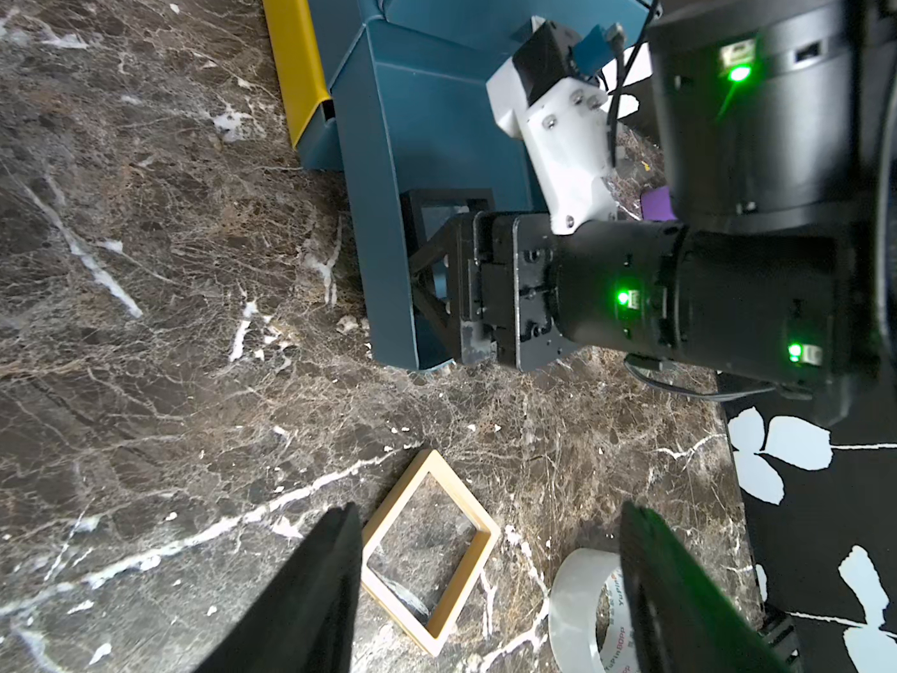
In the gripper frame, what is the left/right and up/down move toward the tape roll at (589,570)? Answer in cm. right by 8.1; down by 30.0
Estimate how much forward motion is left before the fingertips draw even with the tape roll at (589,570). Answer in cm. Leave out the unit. 17.3
